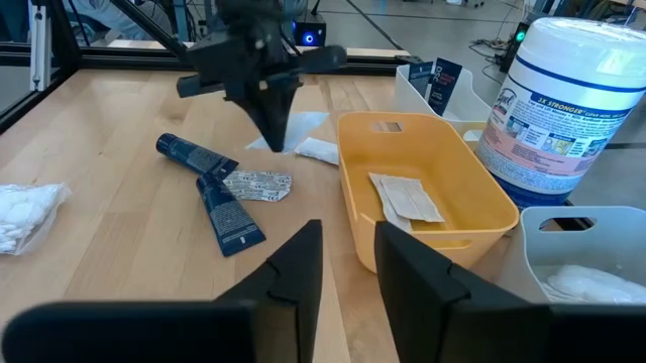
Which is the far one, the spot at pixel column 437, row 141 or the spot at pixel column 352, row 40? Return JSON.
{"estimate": "spot at pixel column 352, row 40"}

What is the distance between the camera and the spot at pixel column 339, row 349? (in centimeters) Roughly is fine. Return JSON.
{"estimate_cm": 26}

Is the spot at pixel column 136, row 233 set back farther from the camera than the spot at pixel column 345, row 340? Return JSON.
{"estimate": true}

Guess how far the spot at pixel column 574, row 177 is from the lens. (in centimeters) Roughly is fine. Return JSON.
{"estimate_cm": 32}

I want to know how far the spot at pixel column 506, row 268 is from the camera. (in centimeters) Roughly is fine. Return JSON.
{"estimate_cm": 30}

